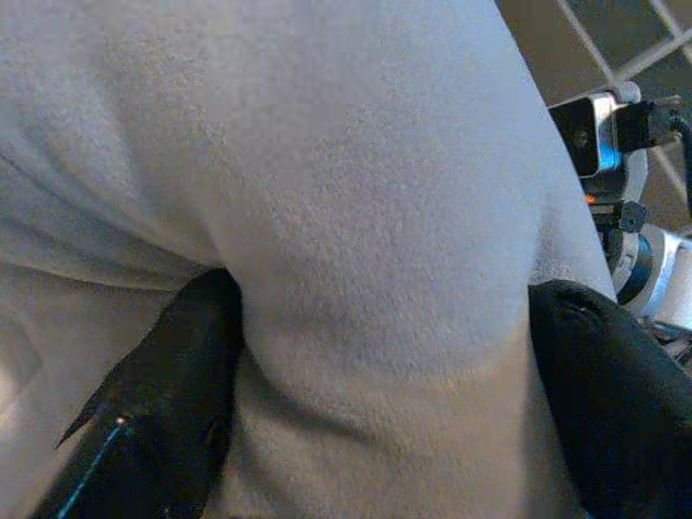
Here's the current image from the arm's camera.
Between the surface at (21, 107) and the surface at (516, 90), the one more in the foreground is the surface at (21, 107).
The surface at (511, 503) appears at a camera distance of 6.8 cm.
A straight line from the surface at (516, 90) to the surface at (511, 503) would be 7.8 cm long.
